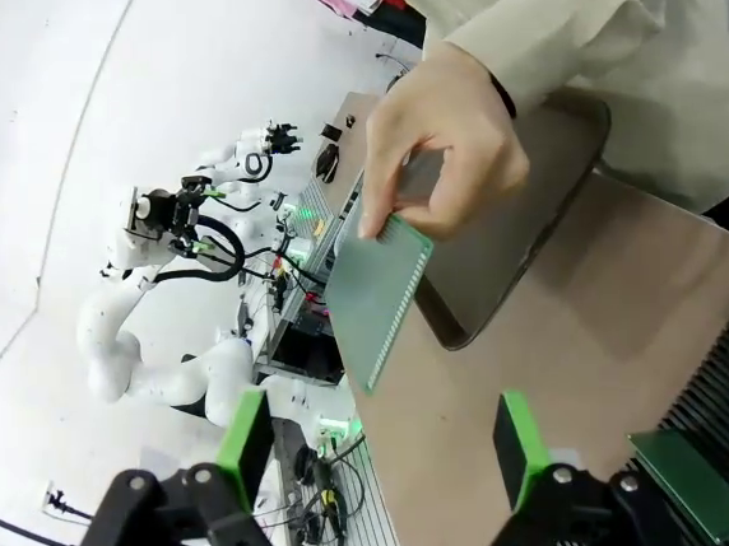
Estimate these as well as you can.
> Guess how far the point at column 144, row 50 is from the lens.
[a] 9ft
[b] 6ft
[a]
> The point at column 719, row 42 — depth? Round it.
1ft
> Which has more distance from the camera: the point at column 153, row 102 or the point at column 418, row 316?
[a] the point at column 153, row 102
[b] the point at column 418, row 316
[a]
> Which sits in front relative to the camera, the point at column 7, row 460 or the point at column 40, row 245?
[a] the point at column 40, row 245
[b] the point at column 7, row 460
[b]
> Length of the straight line joining the point at column 418, row 316 and the point at column 7, row 460?
[a] 16ft
[b] 4ft
[c] 10ft
[d] 6ft
[c]
> how far away is the point at column 144, row 50 from the point at column 682, row 301
[a] 2ft
[b] 11ft
[c] 6ft
[d] 3ft
[b]
